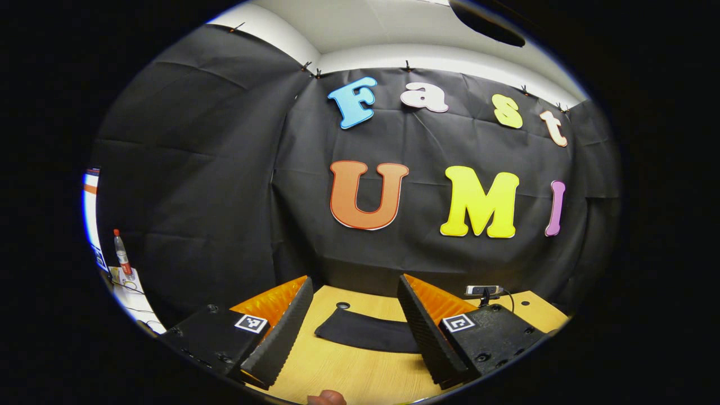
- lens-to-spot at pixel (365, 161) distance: 0.689 m
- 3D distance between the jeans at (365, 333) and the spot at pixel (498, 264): 0.584 m
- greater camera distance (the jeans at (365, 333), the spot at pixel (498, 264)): The spot at pixel (498, 264)
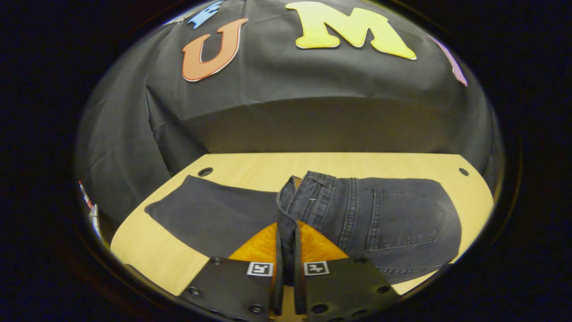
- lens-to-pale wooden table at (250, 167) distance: 0.399 m
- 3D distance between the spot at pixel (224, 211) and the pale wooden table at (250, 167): 0.193 m
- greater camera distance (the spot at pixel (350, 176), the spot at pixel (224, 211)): The spot at pixel (350, 176)
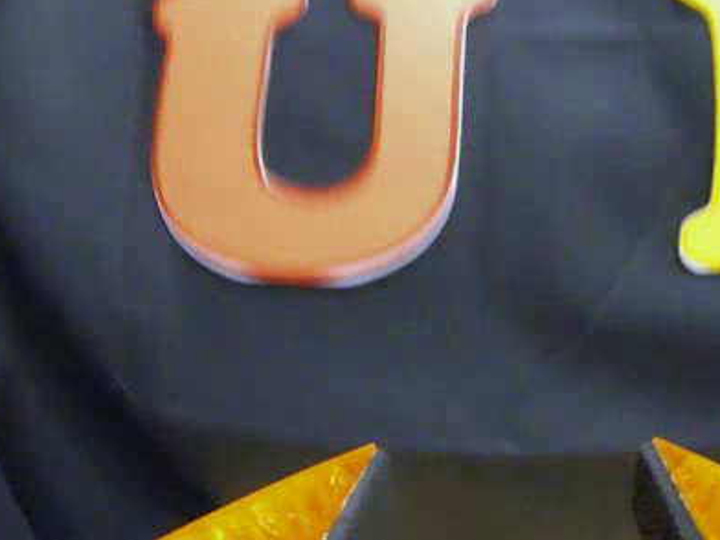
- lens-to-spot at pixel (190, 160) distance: 0.502 m
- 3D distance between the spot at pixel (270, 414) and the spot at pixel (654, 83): 0.456 m
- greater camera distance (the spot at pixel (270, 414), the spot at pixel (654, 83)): The spot at pixel (270, 414)
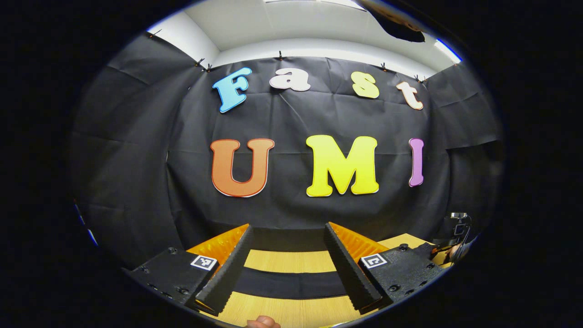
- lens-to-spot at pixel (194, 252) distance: 0.070 m
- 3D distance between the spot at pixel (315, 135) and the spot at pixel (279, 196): 0.345 m
